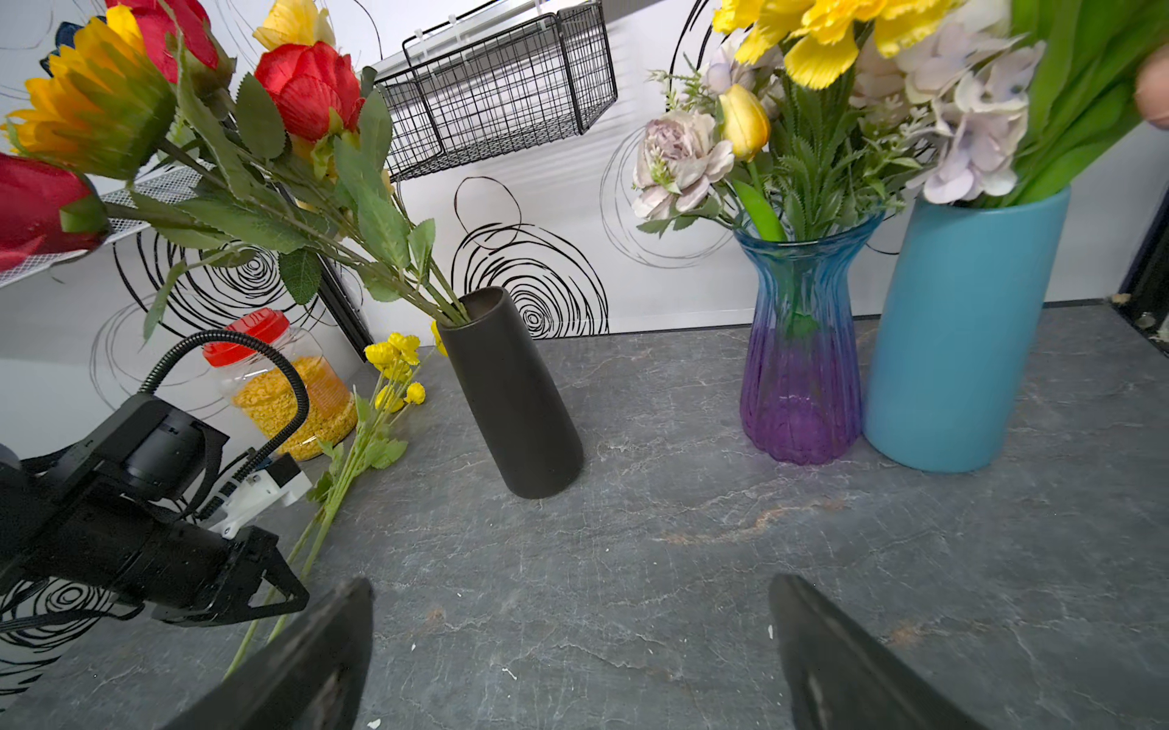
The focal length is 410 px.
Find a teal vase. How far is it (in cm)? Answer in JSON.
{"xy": [964, 302], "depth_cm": 27.3}
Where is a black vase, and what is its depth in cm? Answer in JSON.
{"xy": [509, 389], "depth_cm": 38.1}
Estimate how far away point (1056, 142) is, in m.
0.215
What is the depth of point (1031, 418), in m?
0.368
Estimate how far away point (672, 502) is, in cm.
40.8
